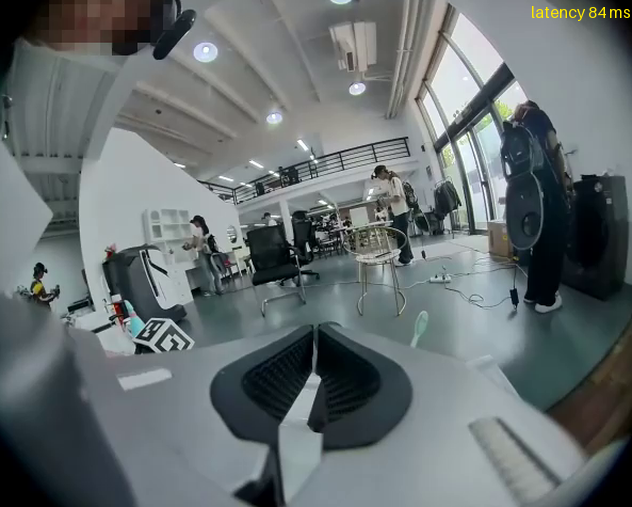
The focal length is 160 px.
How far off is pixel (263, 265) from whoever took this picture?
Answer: About 5.9 ft.
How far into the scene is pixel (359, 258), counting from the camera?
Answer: Estimated at 4.4 ft.
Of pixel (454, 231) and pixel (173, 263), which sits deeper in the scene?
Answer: Pixel (454, 231), it's more distant.
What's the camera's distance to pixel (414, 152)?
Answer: It's roughly 13.9 ft from the lens.
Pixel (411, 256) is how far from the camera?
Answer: It's roughly 7.2 ft from the lens.
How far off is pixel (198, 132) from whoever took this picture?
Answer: That's 14.2 ft.
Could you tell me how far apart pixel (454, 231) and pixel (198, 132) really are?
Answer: I'd say 29.8 ft.
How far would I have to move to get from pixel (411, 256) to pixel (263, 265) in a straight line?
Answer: The distance is about 6.8 ft.
